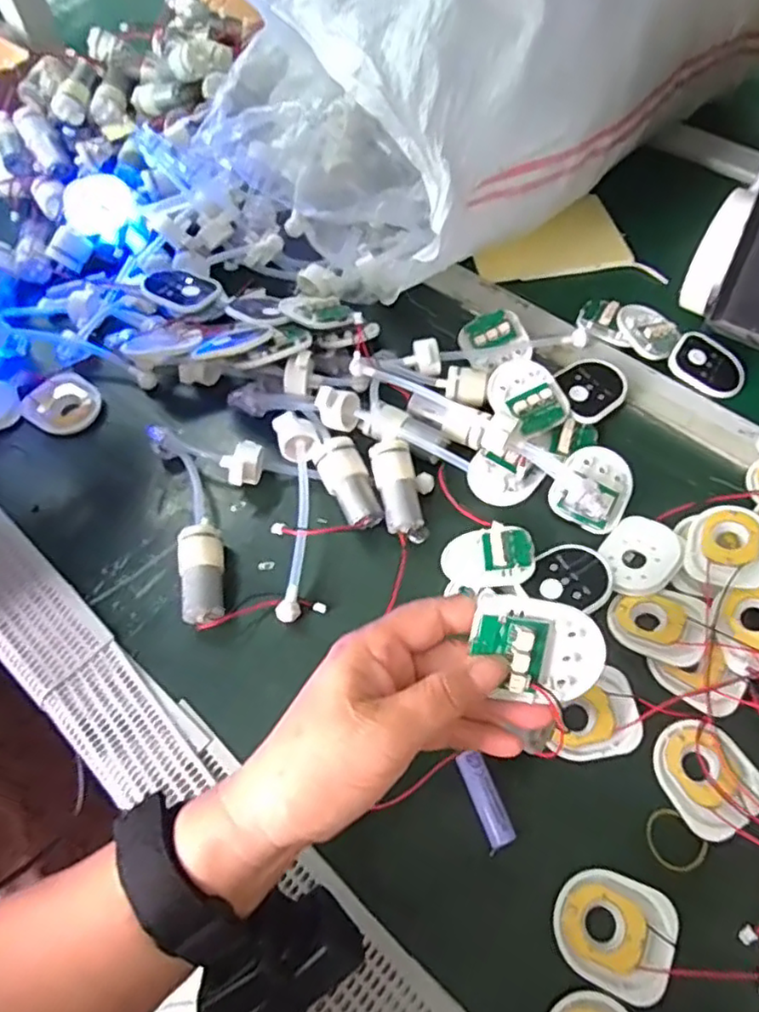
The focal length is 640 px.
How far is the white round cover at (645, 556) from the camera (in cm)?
41.2
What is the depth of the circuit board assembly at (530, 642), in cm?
27.7
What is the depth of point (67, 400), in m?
0.489
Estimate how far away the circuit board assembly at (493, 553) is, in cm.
41.2
